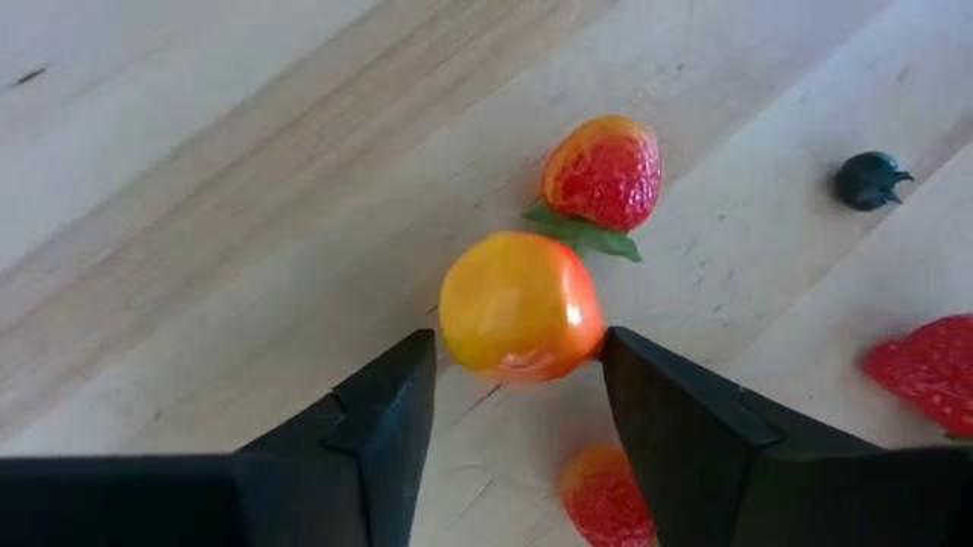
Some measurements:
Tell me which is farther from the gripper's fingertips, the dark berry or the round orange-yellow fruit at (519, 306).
dark berry

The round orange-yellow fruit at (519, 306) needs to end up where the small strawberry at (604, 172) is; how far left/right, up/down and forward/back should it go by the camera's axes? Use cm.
1.8 right, then 2.7 up, then 0.5 forward

